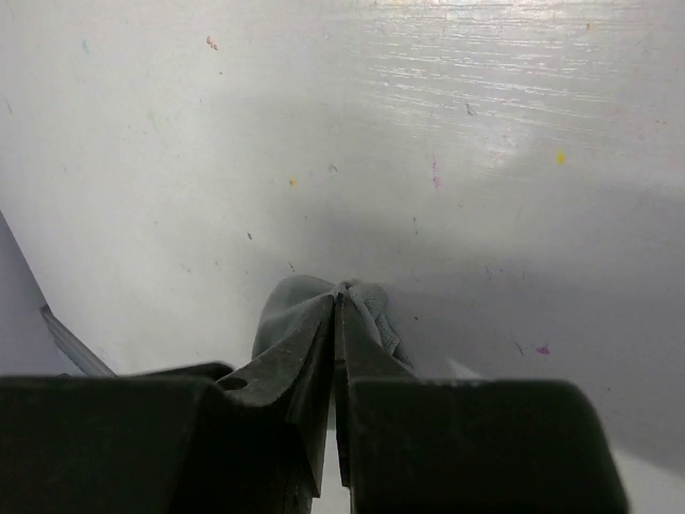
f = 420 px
the surface at (603, 126) depth from viewpoint	0.084 metres
camera range to the surface at (470, 66)	0.096 metres
measured depth of the surface at (434, 69)	0.101 metres
the surface at (482, 231) to the surface at (603, 126) dist	0.038 metres
depth diff the surface at (582, 93) - the surface at (502, 413)	0.052 metres
Distance (the surface at (258, 293), the surface at (470, 66))	0.140 metres
